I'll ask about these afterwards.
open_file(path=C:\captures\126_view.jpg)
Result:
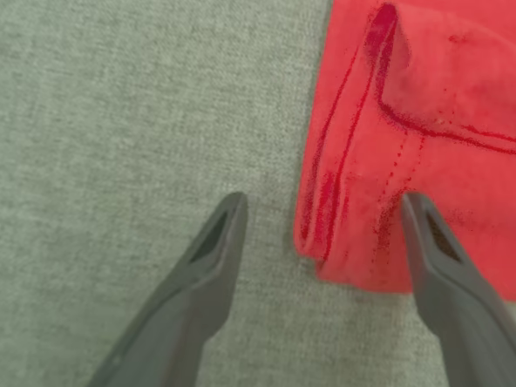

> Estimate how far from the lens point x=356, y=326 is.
9.8 cm
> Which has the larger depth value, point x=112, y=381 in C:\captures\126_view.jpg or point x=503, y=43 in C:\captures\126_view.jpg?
point x=503, y=43 in C:\captures\126_view.jpg
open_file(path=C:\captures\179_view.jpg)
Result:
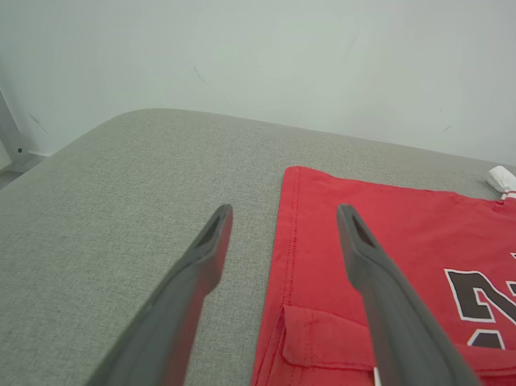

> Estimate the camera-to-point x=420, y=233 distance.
22.4 cm
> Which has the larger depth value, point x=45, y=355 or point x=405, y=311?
point x=45, y=355
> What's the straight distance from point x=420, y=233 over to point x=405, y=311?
19.9 cm
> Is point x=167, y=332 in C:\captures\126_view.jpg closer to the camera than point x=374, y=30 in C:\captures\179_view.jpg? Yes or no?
yes
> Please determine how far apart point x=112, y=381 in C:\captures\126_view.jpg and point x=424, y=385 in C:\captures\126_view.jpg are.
7.0 cm
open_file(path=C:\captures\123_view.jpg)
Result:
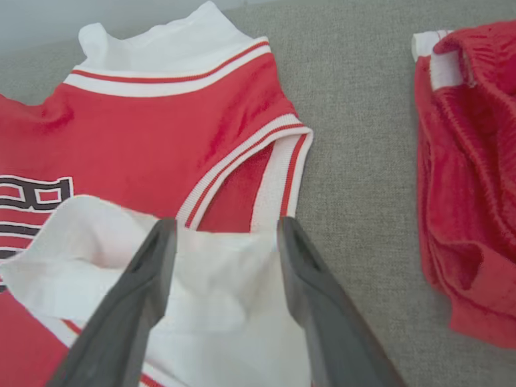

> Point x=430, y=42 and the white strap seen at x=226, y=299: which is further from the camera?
point x=430, y=42
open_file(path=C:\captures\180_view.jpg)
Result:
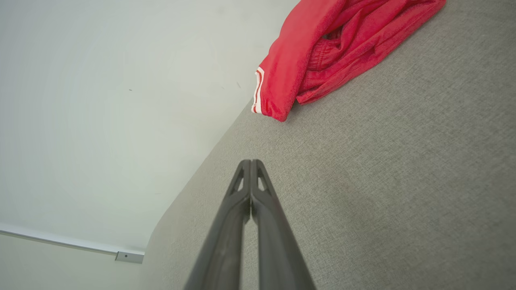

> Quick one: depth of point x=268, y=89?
25.0 cm
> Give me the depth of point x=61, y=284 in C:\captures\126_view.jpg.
9.3 cm
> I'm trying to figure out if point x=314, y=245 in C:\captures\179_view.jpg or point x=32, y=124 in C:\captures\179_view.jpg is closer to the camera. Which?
point x=314, y=245 in C:\captures\179_view.jpg
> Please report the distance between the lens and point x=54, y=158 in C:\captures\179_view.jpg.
31.5 cm
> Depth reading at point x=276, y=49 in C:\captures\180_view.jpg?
25.6 cm
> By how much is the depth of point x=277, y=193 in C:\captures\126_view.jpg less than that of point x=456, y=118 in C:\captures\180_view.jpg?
2.9 cm
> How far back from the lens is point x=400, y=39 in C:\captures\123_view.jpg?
19.9 cm
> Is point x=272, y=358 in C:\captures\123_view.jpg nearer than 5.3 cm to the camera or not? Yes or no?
no
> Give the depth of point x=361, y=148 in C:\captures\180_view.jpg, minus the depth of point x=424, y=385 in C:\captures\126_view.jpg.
7.3 cm
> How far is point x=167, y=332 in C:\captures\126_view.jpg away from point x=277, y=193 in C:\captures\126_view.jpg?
3.9 cm
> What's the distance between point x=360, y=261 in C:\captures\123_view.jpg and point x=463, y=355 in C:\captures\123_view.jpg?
4.9 cm
